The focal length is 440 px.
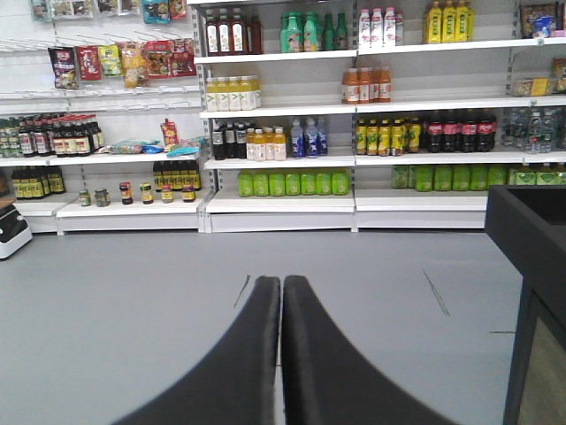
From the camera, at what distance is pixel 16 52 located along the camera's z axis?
9.233 feet

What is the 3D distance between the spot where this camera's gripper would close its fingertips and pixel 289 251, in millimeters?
2249

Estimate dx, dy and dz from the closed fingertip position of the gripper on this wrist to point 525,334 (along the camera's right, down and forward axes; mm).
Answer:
(488, 240, 761)

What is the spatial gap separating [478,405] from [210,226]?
1734mm

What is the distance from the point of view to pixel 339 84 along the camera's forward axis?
2681mm

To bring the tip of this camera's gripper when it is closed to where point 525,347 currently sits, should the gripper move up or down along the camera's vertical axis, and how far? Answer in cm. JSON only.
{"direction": "down", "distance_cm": 26.7}

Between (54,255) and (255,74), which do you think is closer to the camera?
(54,255)

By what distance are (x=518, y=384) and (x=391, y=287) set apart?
1040 mm

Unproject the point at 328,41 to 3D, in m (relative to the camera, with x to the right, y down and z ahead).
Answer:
(0.273, -0.899, 2.510)

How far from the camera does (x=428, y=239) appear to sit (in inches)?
95.16

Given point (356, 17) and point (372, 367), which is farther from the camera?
point (356, 17)

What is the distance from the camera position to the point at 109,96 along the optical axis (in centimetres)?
285.1

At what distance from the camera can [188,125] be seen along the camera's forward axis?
288.7 cm

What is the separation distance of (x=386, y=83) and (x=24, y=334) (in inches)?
84.20

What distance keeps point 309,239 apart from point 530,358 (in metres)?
1.658

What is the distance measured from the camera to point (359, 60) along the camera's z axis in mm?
2608

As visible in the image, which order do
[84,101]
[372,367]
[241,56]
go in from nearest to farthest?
[372,367] < [241,56] < [84,101]

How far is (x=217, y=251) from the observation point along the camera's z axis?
2399 mm

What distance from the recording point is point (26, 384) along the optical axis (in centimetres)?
147.5

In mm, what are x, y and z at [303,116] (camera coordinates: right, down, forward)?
(138, -494, 2629)

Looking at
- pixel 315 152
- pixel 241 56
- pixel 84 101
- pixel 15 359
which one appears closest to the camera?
pixel 15 359

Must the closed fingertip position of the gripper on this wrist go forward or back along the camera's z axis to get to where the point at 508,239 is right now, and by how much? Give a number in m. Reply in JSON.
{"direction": "forward", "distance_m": 0.685}

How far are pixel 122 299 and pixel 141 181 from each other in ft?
3.957

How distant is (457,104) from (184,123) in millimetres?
1666

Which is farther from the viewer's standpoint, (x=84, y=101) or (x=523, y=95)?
(x=84, y=101)

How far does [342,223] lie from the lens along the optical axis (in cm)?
254.6

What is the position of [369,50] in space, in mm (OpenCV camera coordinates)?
(463, -774, 2302)
